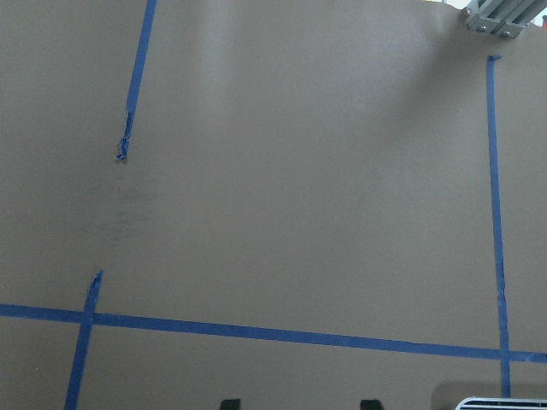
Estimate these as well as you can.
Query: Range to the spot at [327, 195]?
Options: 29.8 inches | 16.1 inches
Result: 16.1 inches
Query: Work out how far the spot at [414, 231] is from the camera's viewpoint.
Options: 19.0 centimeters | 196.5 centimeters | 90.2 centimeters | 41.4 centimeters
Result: 41.4 centimeters
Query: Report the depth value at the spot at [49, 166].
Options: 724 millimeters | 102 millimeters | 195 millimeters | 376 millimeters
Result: 376 millimeters
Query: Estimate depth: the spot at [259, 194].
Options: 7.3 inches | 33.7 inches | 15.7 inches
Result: 15.7 inches
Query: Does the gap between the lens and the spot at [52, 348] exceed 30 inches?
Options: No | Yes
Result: No
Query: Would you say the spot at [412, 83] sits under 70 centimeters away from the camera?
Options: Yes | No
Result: Yes
